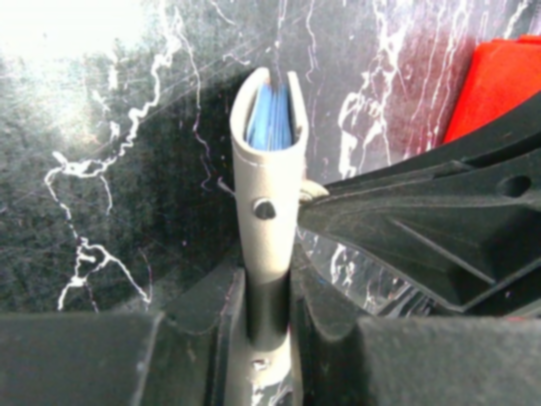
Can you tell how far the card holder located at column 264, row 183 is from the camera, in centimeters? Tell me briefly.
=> About 8.7 centimetres.
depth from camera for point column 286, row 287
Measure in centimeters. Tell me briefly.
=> Depth: 11.4 centimetres.
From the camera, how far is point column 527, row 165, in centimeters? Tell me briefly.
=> 11.4 centimetres.
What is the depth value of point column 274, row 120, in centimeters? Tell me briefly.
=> The depth is 10.7 centimetres.
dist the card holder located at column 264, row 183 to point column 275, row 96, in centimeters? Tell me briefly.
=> They're about 4.5 centimetres apart.
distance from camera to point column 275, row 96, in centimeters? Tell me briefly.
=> The camera is 12.0 centimetres from point column 275, row 96.
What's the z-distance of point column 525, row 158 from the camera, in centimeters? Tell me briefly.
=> Roughly 11.6 centimetres.
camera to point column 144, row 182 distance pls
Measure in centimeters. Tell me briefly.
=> Around 12.5 centimetres.
